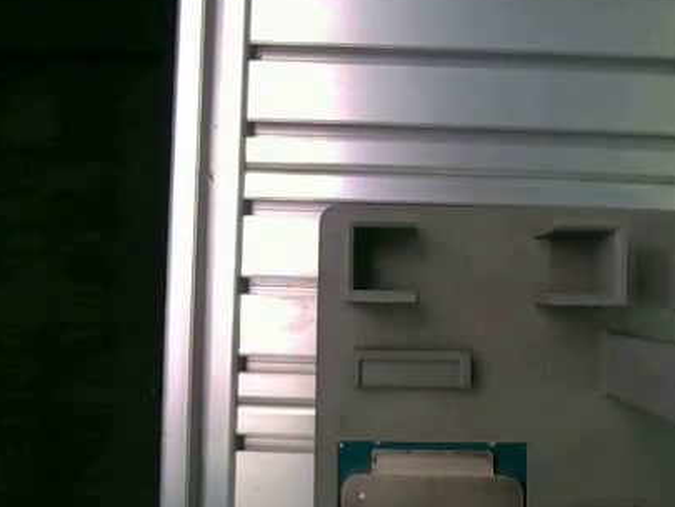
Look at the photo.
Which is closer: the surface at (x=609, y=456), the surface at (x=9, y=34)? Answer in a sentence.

The surface at (x=609, y=456) is closer to the camera.

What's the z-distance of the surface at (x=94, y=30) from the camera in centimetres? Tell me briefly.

Somewhere near 120.7cm.

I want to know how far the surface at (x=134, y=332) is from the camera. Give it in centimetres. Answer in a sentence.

The camera is 118.1cm from the surface at (x=134, y=332).

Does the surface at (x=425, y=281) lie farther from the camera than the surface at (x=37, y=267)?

no

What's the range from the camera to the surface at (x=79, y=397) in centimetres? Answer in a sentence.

Its depth is about 118.5cm.

